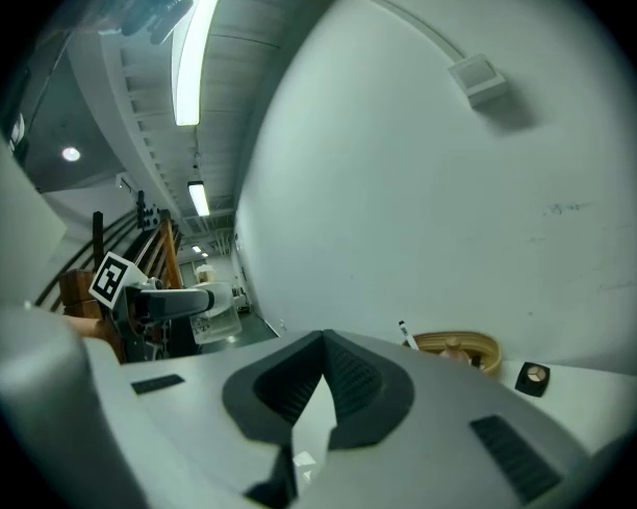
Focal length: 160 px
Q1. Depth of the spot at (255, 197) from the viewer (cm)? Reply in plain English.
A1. The spot at (255, 197) sits 149.6 centimeters from the camera.

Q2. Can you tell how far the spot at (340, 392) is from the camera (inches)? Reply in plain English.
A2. Along the camera's viewing axis, the spot at (340, 392) is 3.0 inches out.

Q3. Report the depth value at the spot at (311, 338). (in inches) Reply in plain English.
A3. The distance between the lens and the spot at (311, 338) is 3.7 inches.

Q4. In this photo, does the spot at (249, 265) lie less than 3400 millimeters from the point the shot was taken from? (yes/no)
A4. Yes

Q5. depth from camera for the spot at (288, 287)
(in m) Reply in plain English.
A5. The spot at (288, 287) has a depth from the camera of 1.176 meters.

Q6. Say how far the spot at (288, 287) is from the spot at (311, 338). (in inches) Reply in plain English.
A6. Straight-line distance, the spot at (288, 287) to the spot at (311, 338): 44.2 inches.

